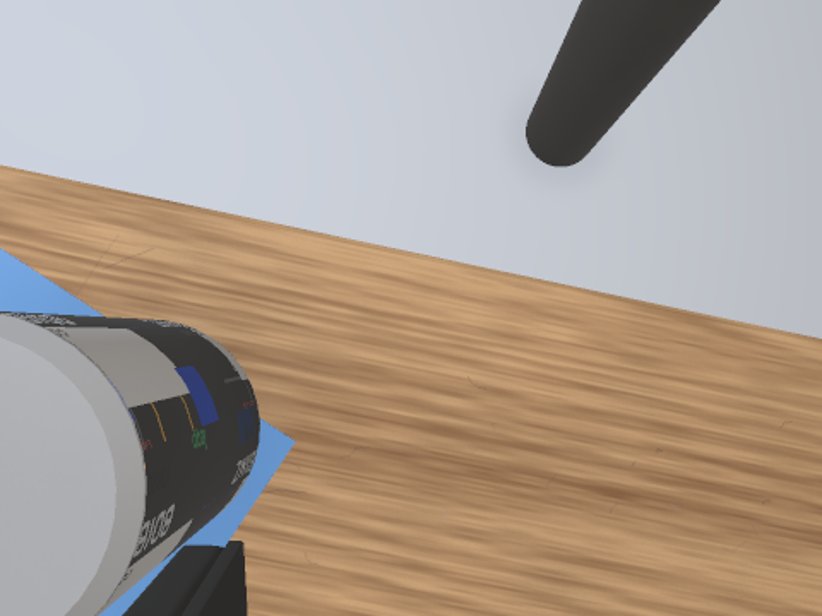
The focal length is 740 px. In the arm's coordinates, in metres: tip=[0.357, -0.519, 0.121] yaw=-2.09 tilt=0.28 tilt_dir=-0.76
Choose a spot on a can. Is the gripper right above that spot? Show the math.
Can: at (71, 456)
Spot straight below the gripper: (478, 440)
Offset right in the image ≈ -0.088 m
Offset up in the image ≈ 0.011 m, ignoring height (the point only appears below the landing spot because of the viewpoint)
Image right, in the arm's axes = (cos(yaw), sin(yaw)) = (cos(-2.09), sin(-2.09)) = (-0.496, -0.868)
Image up, in the arm's axes = (-sin(yaw), cos(yaw)) = (0.868, -0.496)
Move = offset right × image right + offset up × image up = -0.088 × (-0.496, -0.868) + 0.011 × (0.868, -0.496) = (0.053, 0.071) m
Goal = tip + move = (0.357, -0.519) + (0.053, 0.071) = (0.410, -0.448) m
Distance to move = √(0.053² + 0.071²) = 0.089 m
Lined up (within 0.02 m)? 0.089 ≥ 0.02, so no
